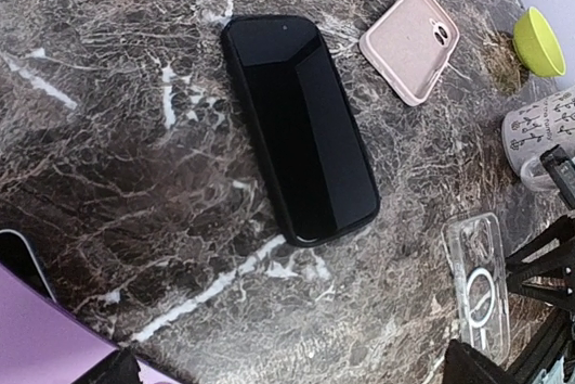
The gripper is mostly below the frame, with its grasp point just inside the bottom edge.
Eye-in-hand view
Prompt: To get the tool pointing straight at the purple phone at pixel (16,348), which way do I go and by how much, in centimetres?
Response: In its own frame, the gripper should go toward the purple phone at pixel (16,348) by 12.1 cm to the left and 3.3 cm down.

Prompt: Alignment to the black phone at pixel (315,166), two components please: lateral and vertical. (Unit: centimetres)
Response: The sideways and vertical offset from the gripper's axis to the black phone at pixel (315,166) is 1.6 cm to the right and 0.0 cm up.

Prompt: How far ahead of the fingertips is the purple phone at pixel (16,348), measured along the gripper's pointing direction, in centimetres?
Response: Moving straight along its axis, the tool tip reaches the level of the purple phone at pixel (16,348) after 1.9 cm.

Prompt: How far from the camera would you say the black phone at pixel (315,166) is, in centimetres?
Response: The range from the camera to the black phone at pixel (315,166) is 22.7 cm.

